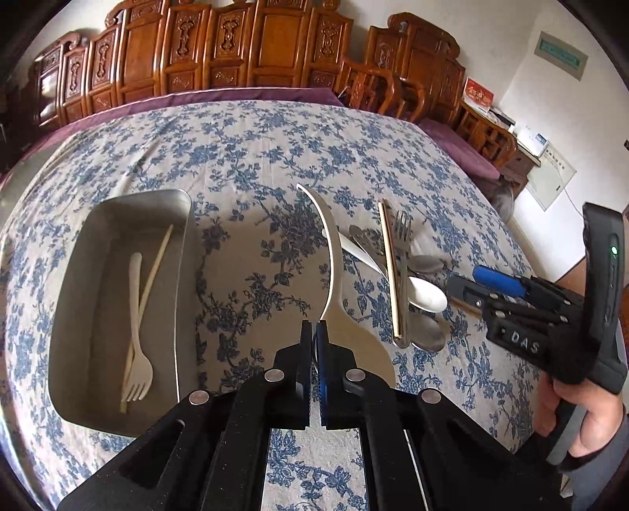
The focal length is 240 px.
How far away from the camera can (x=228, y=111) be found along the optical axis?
434mm

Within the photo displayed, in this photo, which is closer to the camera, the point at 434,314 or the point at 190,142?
the point at 434,314

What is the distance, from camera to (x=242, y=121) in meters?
0.409

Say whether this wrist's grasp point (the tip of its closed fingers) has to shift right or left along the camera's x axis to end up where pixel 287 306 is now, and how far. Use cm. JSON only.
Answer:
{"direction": "left", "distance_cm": 2.4}

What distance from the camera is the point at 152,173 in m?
0.281

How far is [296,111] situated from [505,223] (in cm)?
172.6

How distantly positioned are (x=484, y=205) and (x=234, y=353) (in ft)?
1.802

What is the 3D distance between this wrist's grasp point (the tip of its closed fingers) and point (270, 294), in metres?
0.096

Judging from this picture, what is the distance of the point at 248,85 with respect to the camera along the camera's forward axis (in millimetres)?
905

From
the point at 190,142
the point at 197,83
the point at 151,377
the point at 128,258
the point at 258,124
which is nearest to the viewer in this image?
the point at 151,377

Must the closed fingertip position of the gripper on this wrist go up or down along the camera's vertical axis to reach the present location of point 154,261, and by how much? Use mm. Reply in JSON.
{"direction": "up", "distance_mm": 40}

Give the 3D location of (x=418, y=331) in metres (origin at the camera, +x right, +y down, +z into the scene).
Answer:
(0.101, 0.063, 0.214)

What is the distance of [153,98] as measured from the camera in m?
0.735

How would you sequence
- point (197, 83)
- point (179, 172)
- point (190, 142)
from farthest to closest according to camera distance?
1. point (197, 83)
2. point (190, 142)
3. point (179, 172)

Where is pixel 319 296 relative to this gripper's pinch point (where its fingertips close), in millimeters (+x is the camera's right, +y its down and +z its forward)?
(5, -7, 95)

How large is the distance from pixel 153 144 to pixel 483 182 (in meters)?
1.275

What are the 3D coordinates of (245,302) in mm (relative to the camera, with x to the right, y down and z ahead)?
(-61, 31, 208)

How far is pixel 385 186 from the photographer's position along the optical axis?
357mm

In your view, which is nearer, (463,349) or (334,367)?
(334,367)

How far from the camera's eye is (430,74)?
97.2 centimetres

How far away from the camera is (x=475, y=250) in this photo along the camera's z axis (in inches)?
12.74

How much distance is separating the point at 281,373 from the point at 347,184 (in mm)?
310

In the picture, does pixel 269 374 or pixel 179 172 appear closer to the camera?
pixel 269 374

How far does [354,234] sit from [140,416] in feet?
0.919

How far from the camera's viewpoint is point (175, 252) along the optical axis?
0.713 feet

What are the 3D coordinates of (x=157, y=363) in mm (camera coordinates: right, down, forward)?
(-129, 79, 158)

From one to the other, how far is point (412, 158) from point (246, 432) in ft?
1.765
